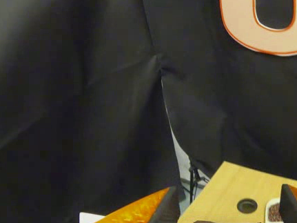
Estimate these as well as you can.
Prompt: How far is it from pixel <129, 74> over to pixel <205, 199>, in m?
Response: 0.539 meters

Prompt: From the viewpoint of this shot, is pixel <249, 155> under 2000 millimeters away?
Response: yep

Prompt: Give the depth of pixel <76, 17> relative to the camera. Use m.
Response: 0.603 meters

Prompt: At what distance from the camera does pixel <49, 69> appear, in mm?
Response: 590 millimeters

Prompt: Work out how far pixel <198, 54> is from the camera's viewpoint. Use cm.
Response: 74.9 centimeters

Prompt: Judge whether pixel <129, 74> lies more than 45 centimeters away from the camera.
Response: yep

